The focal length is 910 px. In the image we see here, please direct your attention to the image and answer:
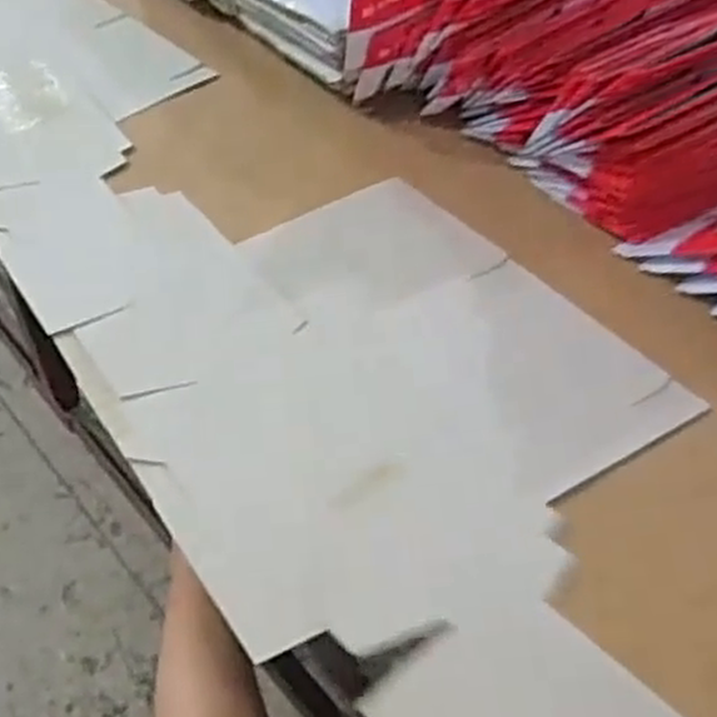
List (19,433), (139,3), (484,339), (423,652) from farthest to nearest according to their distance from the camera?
(19,433) → (139,3) → (484,339) → (423,652)

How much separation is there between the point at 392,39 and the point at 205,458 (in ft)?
1.56

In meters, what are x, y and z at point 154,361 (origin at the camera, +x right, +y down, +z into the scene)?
(-0.166, 0.002, 0.728)

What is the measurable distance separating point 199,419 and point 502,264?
0.948ft

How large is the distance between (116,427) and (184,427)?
0.172 ft

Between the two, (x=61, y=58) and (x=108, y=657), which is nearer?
(x=61, y=58)

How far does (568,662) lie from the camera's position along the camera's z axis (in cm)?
55.7

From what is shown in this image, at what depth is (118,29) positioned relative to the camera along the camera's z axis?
44.03 inches

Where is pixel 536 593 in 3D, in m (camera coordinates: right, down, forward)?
(0.108, 0.147, 0.590)

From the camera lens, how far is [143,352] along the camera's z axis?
2.410ft

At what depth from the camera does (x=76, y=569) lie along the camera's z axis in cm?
136.7

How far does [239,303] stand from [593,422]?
30.0 cm

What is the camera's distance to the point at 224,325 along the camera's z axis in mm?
760

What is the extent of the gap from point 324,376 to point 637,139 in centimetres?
31.4

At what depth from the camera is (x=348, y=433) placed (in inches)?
27.11

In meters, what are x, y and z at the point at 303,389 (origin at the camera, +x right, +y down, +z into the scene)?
(-0.044, 0.025, 0.715)

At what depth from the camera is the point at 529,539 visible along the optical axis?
61.7 centimetres

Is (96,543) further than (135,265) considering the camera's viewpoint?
Yes

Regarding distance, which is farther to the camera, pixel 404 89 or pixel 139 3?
pixel 139 3

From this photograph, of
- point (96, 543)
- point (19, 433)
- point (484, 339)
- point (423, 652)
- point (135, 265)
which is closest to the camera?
point (423, 652)

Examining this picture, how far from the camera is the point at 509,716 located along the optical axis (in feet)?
1.76

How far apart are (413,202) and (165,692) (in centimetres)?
49.4

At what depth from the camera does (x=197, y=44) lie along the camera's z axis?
110.8 centimetres
